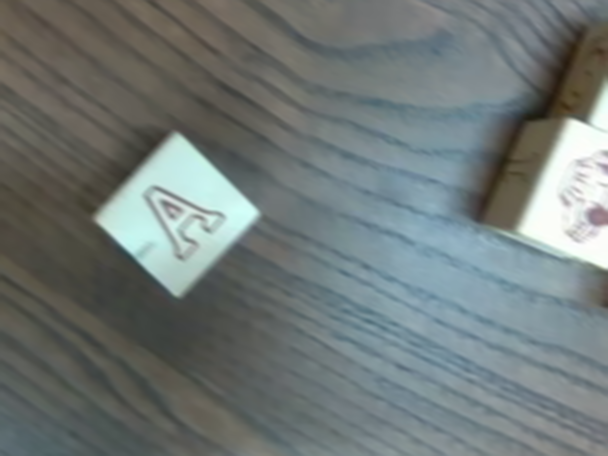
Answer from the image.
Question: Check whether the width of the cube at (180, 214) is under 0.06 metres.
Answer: Yes.

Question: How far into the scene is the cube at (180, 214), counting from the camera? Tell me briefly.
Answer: Estimated at 0.193 metres.

